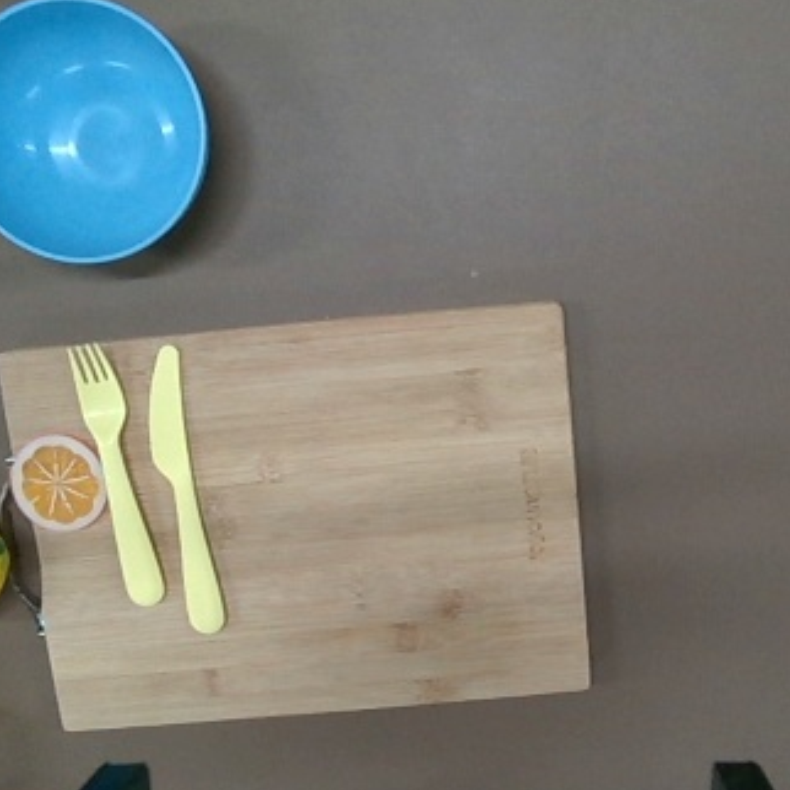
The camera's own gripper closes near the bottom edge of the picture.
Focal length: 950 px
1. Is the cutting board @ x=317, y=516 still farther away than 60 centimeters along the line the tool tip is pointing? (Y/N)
N
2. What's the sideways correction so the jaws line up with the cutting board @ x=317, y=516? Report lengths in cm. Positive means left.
+9.5
